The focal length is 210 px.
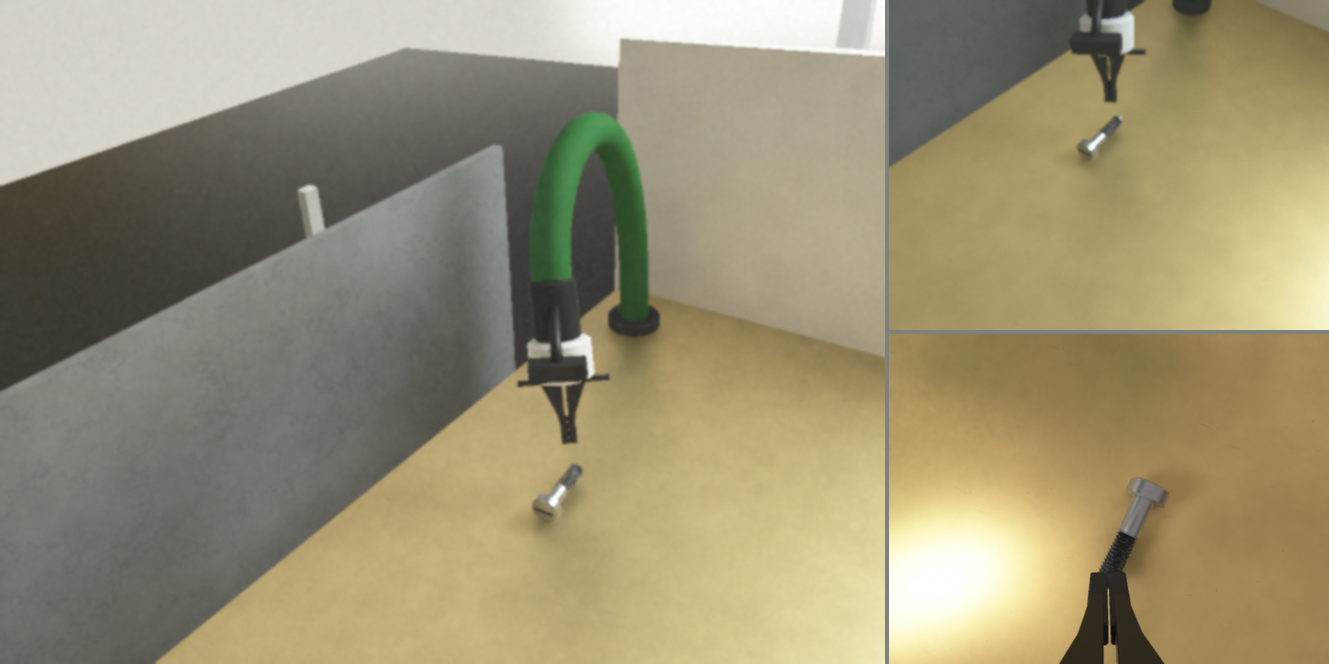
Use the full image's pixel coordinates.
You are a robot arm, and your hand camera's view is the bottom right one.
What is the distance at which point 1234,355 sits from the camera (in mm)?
208

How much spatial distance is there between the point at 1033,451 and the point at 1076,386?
82mm

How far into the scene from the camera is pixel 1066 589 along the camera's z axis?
0.651 ft

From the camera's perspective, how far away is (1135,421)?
0.210 m

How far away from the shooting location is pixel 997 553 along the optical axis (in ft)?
0.680

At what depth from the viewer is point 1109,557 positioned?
0.176 meters

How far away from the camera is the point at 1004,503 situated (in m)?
0.212

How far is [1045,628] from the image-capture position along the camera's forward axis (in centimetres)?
19.6

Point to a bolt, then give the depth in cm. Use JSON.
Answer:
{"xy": [1134, 522], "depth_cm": 17.1}

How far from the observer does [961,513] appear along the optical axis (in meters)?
0.215

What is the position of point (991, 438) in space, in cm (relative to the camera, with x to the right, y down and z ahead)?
(-12.5, -6.5, 22.1)

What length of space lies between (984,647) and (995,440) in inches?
8.11

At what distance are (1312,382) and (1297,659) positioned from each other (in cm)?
25.2

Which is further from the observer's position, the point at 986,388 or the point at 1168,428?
the point at 986,388

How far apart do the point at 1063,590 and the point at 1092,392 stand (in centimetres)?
20.0

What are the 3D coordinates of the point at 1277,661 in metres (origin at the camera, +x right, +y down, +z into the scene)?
(0.145, 0.139, 0.178)

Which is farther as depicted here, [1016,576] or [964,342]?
[964,342]

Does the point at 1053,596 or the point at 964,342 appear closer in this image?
the point at 1053,596
